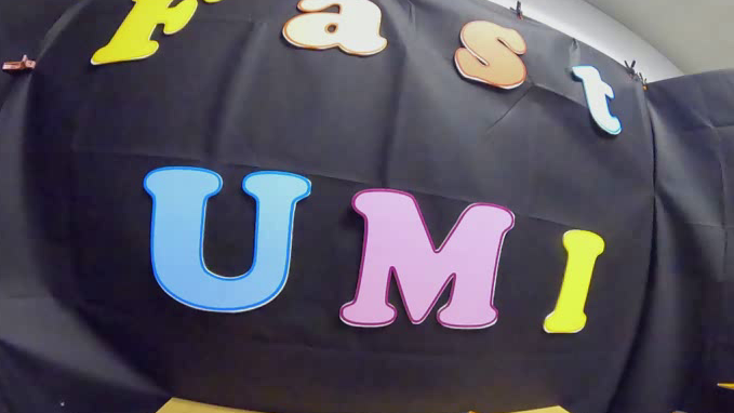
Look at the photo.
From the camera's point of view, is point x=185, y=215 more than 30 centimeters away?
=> yes
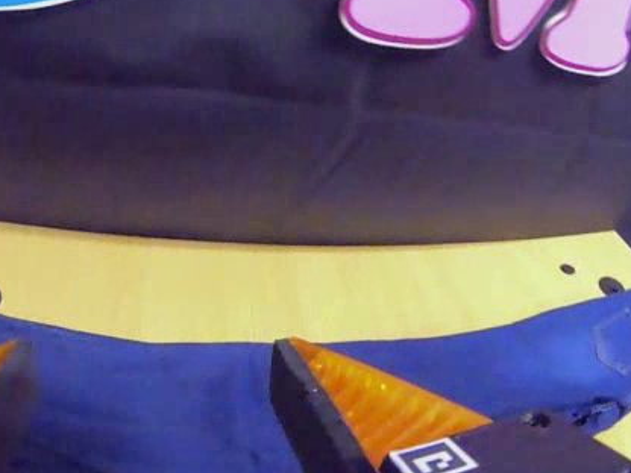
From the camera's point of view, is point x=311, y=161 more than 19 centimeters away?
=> yes
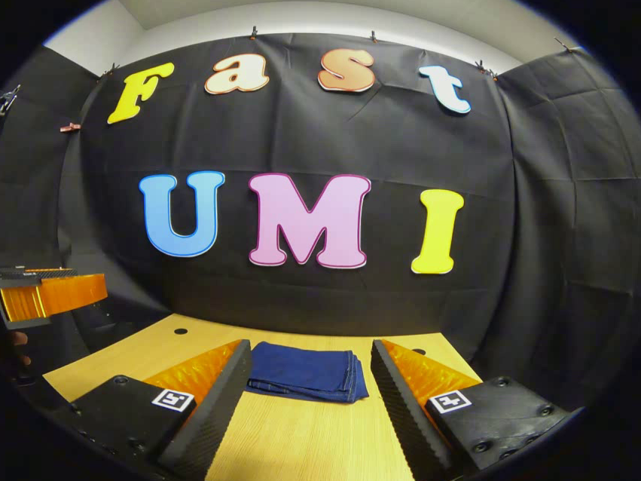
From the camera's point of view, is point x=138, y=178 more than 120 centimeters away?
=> no
